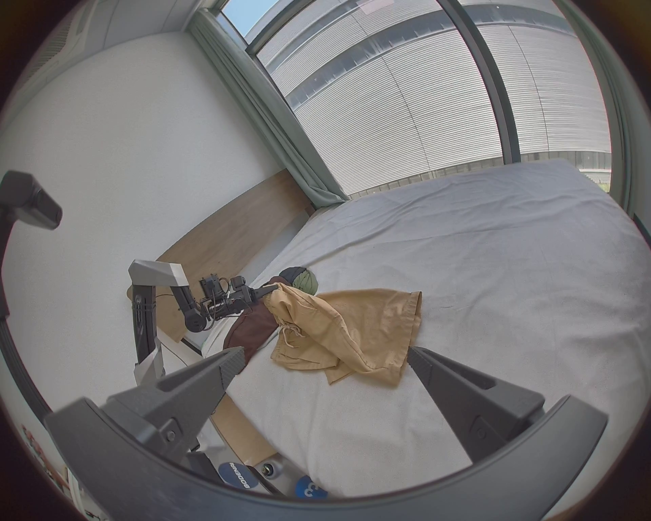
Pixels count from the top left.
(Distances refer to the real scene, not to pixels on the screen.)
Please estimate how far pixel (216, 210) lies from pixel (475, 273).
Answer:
133.5cm.
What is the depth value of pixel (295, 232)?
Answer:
148.0cm.
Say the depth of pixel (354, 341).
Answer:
41.2cm.
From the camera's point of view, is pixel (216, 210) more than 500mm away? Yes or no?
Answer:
Yes.
